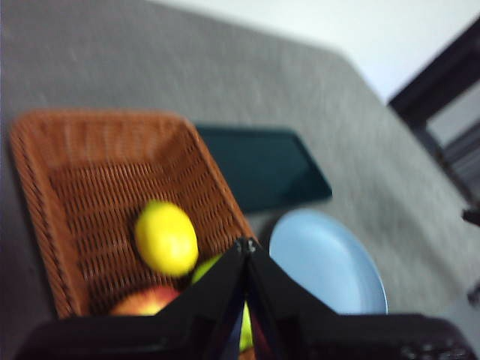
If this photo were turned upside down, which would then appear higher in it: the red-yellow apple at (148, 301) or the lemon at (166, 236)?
The red-yellow apple.
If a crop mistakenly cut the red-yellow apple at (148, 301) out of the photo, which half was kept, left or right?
Right.
